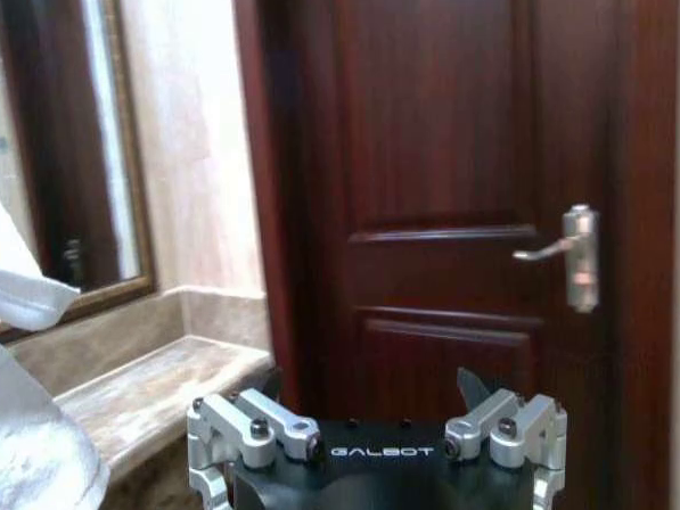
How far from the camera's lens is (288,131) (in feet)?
3.051

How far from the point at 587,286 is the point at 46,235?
214.3 centimetres

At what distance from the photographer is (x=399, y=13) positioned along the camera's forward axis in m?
0.769

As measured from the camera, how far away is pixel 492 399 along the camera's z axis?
0.472ft

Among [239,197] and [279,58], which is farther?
[239,197]

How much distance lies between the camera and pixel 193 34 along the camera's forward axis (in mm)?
1021

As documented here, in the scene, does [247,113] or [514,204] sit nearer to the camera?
[514,204]

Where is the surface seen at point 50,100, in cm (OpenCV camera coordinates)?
(-134.2, -53.7, 174.5)

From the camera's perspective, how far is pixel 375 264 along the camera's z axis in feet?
2.934

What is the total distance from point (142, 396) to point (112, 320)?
244mm

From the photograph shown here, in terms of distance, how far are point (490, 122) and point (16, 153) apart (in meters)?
2.151

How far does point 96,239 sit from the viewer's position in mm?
1686

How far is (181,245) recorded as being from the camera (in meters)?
1.164

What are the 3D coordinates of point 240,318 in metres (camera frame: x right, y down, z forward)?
(-0.274, 0.130, 1.030)

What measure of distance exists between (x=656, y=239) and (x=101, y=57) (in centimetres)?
152.6

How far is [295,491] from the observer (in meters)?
0.108

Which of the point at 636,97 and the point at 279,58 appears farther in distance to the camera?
the point at 279,58
